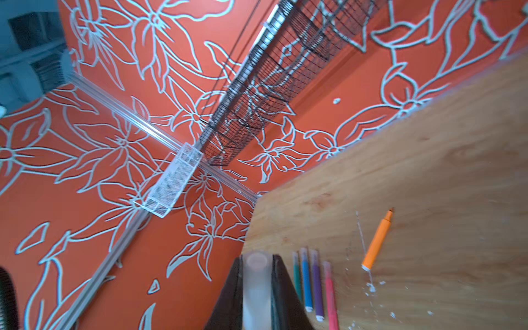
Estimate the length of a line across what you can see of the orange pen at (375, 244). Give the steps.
True size ~ 12.2 cm
Edges: (365, 269), (391, 208)
Size in the image = sqrt((391 - 365)**2 + (269 - 208)**2) = 66 px
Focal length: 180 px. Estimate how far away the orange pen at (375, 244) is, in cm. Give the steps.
Distance from the camera = focal length * true size / size in the image = 180 * 12.2 / 66 = 33.3 cm
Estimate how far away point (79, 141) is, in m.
0.69
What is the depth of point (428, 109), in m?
0.43
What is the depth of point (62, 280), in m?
0.53
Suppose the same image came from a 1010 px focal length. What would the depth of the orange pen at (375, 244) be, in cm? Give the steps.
Distance from the camera = focal length * true size / size in the image = 1010 * 12.2 / 66 = 186.7 cm
